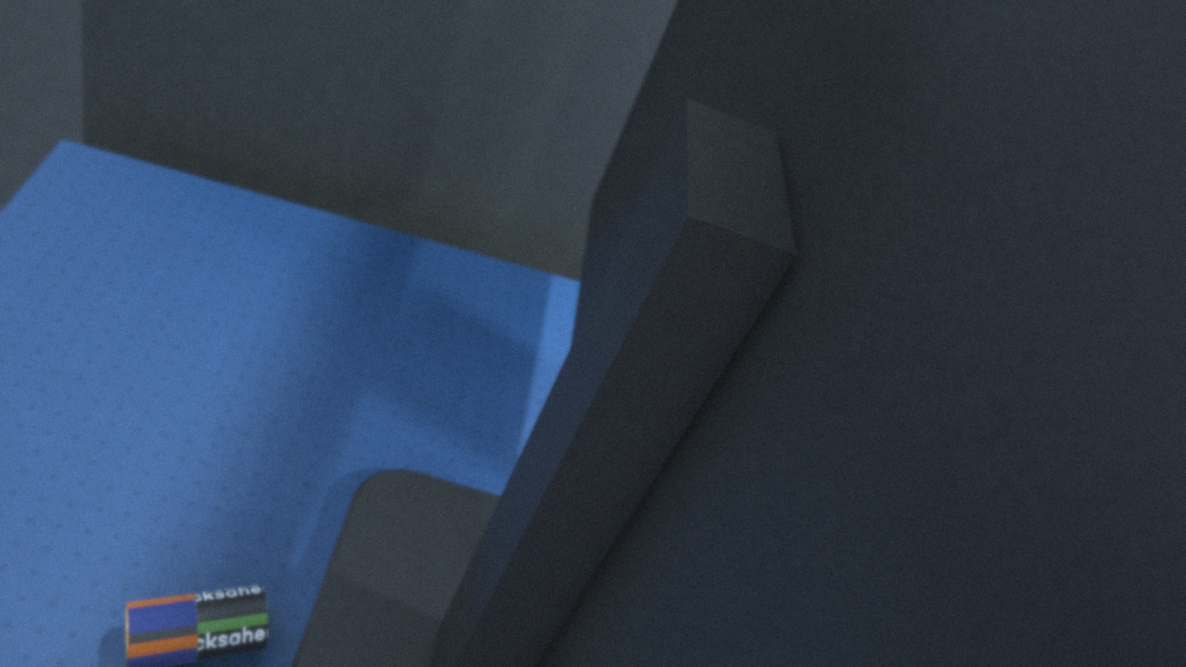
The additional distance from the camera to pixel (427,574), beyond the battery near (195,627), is 6.8 centimetres.
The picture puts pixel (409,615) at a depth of 39.6 centimetres.
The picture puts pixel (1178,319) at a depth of 8.9 centimetres.
